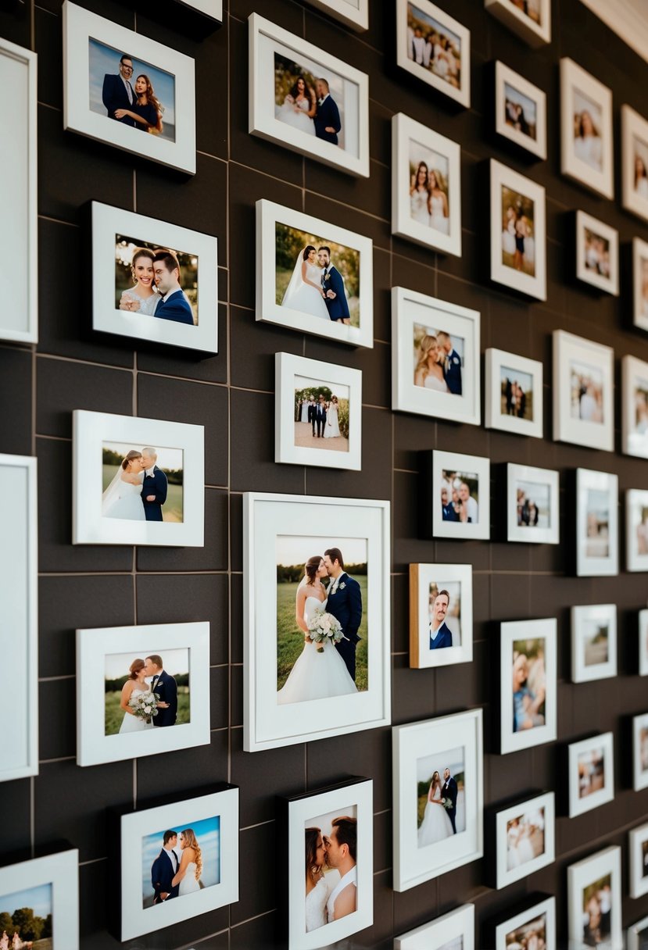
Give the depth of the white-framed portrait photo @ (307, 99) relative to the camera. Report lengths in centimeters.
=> 202 cm or so.
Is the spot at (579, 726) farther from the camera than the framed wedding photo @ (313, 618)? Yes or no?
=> Yes.
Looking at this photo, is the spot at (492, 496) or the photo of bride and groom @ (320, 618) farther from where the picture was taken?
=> I'd go with the spot at (492, 496).
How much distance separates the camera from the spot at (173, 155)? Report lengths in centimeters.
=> It's roughly 182 cm from the lens.
